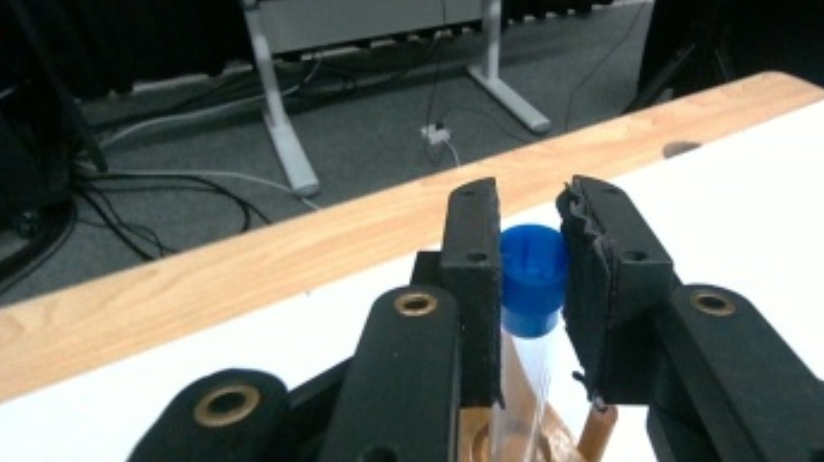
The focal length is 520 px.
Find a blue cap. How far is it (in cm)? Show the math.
Position in the image: (535, 252)
Edge pixels: (534, 226), (534, 336)
Size in the image = 336 − 226 = 110 px
Real size ≈ 2.0 cm
Depth = focal length × real size / size in the image = 520 × 2.0 / 110 = 9.5 cm
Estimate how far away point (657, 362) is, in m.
0.077
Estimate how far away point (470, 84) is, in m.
1.905
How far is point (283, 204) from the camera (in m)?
1.363
